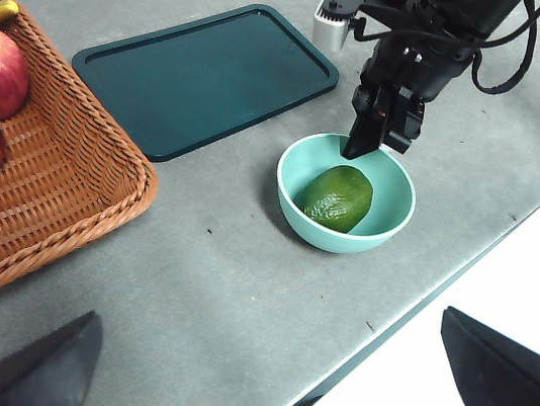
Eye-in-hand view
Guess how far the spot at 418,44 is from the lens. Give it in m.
0.34 m.
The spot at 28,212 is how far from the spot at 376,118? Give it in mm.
295 mm.
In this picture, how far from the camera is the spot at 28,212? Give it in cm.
37 cm.
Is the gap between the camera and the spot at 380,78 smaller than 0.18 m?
No.
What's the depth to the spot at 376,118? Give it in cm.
39 cm.
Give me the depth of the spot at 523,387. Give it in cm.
9 cm.
